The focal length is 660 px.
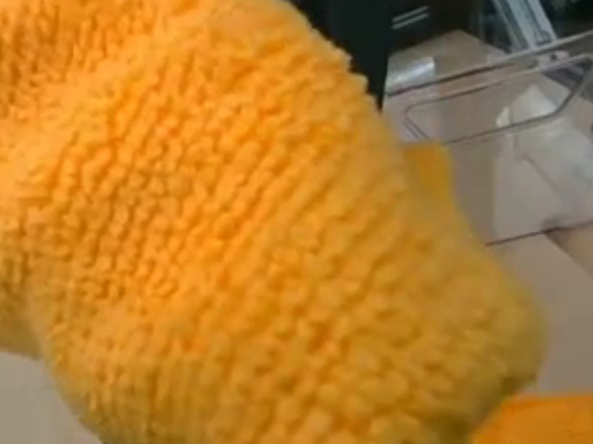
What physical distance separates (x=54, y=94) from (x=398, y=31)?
53.6cm

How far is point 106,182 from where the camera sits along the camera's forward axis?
61mm

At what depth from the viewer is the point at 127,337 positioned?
0.060 metres

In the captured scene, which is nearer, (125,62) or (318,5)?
(125,62)

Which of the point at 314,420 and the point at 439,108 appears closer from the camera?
the point at 314,420

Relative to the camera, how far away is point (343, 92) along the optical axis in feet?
0.214

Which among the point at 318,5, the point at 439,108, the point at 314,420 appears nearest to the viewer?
the point at 314,420

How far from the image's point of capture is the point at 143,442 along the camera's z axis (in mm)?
60

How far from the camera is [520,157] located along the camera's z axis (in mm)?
327

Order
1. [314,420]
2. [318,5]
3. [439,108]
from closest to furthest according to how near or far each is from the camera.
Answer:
[314,420] → [318,5] → [439,108]

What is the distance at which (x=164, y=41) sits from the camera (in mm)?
64

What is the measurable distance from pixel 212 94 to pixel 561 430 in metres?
0.239

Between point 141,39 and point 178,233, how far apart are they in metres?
0.020

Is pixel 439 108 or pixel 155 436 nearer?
pixel 155 436

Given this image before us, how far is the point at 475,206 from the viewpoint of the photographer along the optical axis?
346 millimetres

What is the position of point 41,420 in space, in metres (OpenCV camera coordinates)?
(-0.133, 0.104, 0.323)

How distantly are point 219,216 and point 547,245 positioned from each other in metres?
0.318

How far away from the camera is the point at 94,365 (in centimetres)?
6.1

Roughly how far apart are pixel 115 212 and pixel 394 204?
0.026 m

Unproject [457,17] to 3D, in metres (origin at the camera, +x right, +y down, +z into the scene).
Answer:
(0.124, -0.162, 0.565)

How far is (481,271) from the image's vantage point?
0.214 ft

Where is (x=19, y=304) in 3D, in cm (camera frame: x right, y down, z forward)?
(-2.9, 0.8, 6.4)
